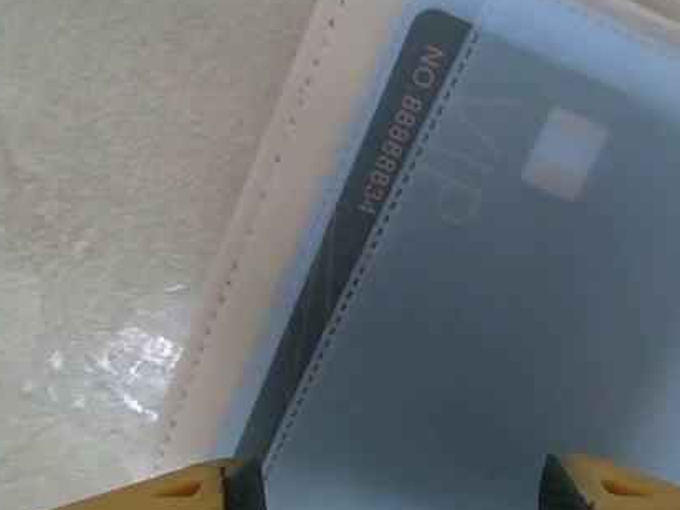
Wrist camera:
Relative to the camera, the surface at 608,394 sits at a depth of 9.7 centimeters.
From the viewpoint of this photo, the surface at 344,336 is 10.3 centimeters away.
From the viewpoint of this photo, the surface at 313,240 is 10.1 centimeters away.
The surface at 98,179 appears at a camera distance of 11.2 centimeters.
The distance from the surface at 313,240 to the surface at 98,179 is 3.9 centimeters.
